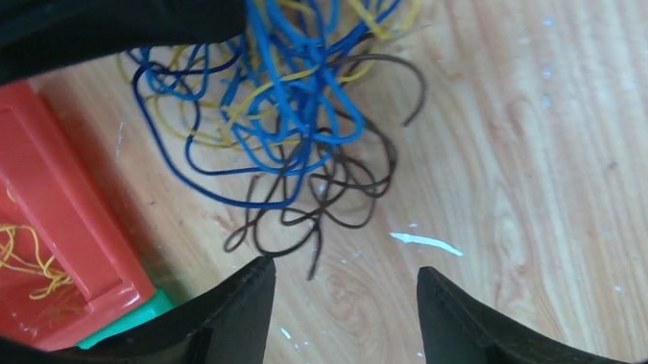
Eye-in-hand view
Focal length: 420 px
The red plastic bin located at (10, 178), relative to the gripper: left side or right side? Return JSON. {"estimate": "left"}
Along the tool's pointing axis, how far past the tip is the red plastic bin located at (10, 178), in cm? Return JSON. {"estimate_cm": 4.1}
